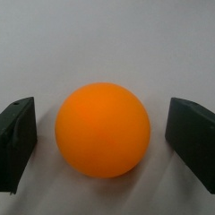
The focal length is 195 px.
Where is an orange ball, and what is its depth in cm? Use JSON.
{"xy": [102, 130], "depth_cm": 6.9}
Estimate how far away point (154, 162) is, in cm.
9.9
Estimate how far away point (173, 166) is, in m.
0.10
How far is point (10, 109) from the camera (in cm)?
7.9
